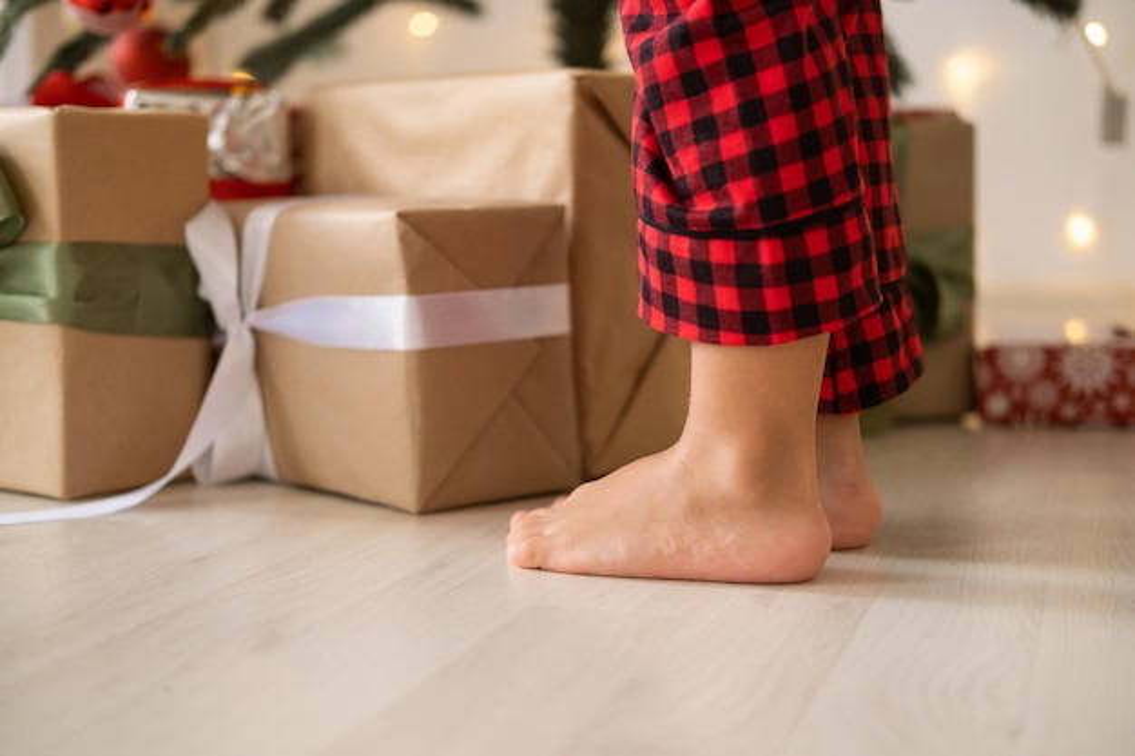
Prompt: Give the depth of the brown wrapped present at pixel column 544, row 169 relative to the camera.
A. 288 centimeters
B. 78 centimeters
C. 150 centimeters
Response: C

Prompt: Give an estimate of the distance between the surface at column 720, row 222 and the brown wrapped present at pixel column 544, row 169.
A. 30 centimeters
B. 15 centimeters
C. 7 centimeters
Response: A

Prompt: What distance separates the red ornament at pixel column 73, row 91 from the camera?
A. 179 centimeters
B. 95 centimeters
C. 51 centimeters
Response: A

